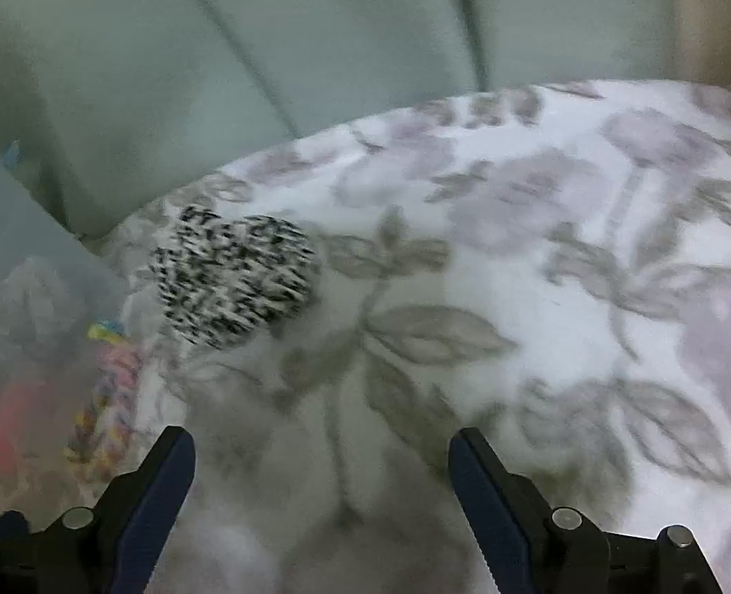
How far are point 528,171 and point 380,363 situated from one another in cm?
11.3

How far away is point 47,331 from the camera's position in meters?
0.209

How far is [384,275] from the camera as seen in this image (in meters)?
0.187

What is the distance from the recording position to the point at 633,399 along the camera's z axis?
0.117m

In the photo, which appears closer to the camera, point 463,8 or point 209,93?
point 463,8

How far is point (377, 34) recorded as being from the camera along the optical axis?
0.183 m

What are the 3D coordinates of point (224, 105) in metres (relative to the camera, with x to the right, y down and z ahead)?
(-0.085, -0.122, 0.240)

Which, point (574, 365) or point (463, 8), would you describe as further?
point (463, 8)

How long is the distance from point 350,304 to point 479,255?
0.059m

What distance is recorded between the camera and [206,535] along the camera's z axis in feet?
0.488

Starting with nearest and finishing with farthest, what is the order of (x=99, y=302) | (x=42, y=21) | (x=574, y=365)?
(x=574, y=365) < (x=42, y=21) < (x=99, y=302)

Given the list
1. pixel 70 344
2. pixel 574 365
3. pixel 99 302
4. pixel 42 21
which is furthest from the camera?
pixel 99 302

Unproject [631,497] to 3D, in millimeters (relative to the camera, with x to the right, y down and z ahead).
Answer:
(83, 59, 101)

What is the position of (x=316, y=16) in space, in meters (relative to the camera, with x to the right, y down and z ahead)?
(-0.019, -0.135, 0.173)

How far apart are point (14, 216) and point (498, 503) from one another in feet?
0.888

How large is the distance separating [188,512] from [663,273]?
217 millimetres

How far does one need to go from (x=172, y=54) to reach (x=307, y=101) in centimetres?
8.9

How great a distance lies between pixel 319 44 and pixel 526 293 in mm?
153

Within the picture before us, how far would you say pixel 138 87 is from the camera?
218 mm

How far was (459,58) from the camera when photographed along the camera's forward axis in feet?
0.638

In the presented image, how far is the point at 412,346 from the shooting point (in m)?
0.163

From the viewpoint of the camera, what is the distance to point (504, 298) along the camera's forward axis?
158mm
